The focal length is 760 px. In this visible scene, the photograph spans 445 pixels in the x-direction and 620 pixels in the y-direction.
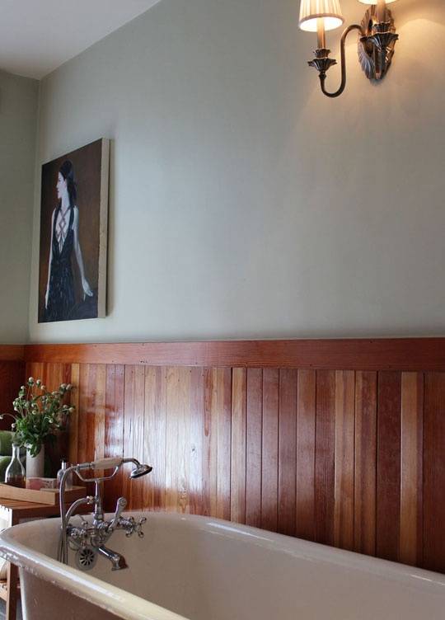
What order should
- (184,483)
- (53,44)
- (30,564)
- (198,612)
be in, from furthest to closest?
1. (53,44)
2. (184,483)
3. (198,612)
4. (30,564)

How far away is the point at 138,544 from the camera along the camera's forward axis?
2.65 meters

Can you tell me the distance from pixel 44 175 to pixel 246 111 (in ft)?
5.55

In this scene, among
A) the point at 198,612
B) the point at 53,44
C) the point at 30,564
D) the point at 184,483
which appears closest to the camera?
the point at 30,564

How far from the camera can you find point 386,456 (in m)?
2.23

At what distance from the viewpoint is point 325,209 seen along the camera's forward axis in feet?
8.25

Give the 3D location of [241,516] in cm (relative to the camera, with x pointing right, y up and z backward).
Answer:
(7, -74, -273)

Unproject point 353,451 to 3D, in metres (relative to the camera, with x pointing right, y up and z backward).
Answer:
(0.40, -0.43, -2.32)

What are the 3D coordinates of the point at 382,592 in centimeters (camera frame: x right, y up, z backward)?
(42, -75, -202)

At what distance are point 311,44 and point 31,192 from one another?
7.32 feet

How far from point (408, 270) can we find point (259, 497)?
3.18ft

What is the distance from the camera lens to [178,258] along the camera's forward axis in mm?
3170

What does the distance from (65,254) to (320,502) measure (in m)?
2.08

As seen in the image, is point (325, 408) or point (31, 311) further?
point (31, 311)

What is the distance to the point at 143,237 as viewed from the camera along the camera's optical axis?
3391 mm

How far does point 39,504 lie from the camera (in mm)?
3180

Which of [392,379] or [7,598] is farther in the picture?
[7,598]

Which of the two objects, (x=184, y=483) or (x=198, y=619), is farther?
(x=184, y=483)

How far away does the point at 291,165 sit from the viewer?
2.66m

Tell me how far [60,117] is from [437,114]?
2.51 metres

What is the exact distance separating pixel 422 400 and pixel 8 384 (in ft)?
8.81

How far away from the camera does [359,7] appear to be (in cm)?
240

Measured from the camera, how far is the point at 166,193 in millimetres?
3264
